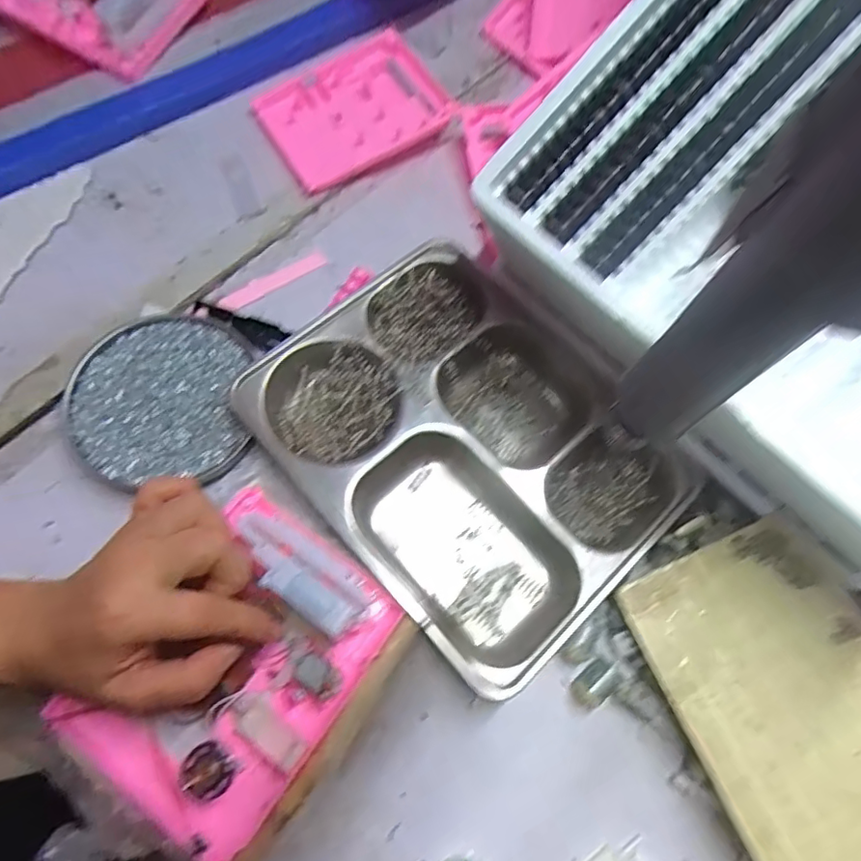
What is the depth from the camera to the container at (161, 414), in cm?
40.6
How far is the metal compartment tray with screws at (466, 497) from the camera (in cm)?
40.5
